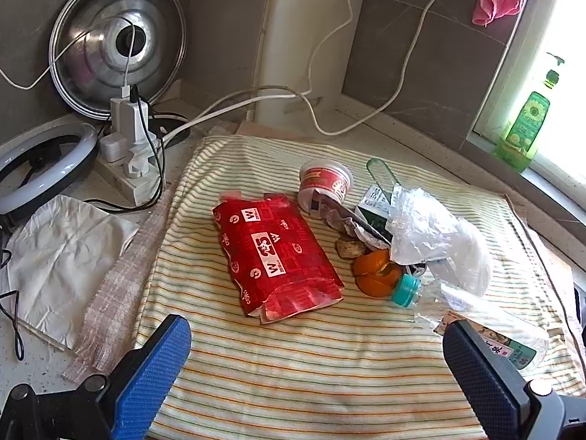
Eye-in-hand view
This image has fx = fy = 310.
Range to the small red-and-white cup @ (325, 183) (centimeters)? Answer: 36.8 cm
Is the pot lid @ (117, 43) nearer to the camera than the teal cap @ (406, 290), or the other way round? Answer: the teal cap
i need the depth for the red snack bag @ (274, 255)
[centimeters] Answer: 30.1 cm
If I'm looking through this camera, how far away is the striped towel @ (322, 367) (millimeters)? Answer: 261 mm
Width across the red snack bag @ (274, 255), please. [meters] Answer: 0.099 m
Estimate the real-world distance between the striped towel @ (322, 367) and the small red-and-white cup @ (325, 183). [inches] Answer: 8.4 in
